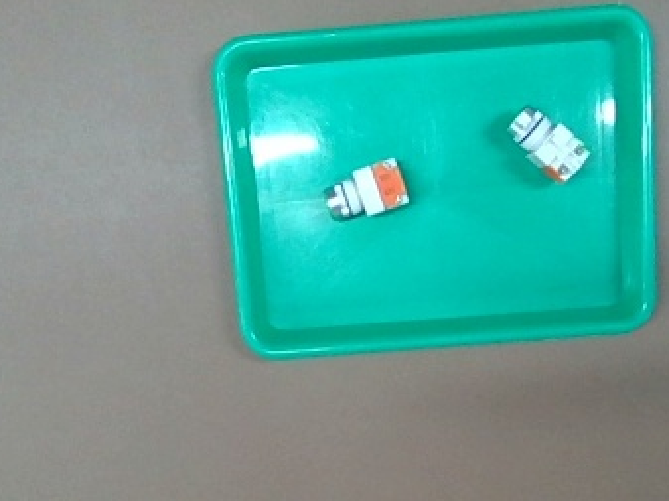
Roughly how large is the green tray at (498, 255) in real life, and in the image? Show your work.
True size ≈ 33.1 cm
Edge pixels: (228, 199), (651, 166)
Size in the image = √((651 − 228)² + (199 − 166)²) = 424 px
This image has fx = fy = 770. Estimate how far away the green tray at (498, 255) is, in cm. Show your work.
Depth = focal length × true size ÷ size in the image = 770 × 33.1 ÷ 424 = 60.1 cm
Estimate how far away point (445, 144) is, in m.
0.614
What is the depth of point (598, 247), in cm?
62.8
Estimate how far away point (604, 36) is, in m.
0.589
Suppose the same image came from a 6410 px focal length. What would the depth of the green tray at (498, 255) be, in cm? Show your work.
Depth = focal length × true size ÷ size in the image = 6410 × 33.1 ÷ 424 = 500.4 cm
